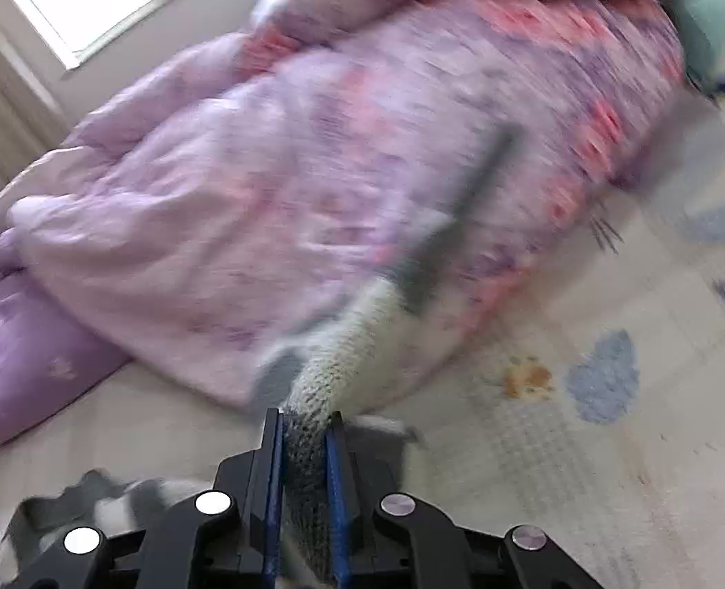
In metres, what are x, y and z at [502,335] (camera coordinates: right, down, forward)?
(0.110, 0.030, 0.318)

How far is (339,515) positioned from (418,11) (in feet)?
1.48

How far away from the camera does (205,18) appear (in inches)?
79.83

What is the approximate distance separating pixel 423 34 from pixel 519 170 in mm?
175

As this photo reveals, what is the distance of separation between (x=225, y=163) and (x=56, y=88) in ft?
8.60

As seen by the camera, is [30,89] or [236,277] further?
[30,89]

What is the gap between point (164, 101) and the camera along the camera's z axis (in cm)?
65.4

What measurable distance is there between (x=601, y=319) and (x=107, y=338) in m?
0.48

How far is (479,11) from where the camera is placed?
0.33m

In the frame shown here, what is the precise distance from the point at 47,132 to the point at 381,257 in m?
2.80

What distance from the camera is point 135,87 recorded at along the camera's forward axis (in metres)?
0.71

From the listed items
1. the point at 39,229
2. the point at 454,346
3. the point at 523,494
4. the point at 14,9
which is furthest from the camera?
the point at 14,9

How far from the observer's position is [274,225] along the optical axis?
0.36 m

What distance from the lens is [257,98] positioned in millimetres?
433

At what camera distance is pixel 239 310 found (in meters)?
0.37

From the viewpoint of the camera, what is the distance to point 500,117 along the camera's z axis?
0.960 ft

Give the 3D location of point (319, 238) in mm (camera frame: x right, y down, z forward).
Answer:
(-33, -43, 330)

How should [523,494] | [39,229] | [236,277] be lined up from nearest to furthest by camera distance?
[523,494]
[236,277]
[39,229]

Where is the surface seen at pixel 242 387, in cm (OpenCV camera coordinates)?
(-10.2, 8.0, 35.0)

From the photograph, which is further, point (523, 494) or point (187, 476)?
point (187, 476)

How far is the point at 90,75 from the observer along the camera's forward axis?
6.515 ft

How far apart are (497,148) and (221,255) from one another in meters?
0.25
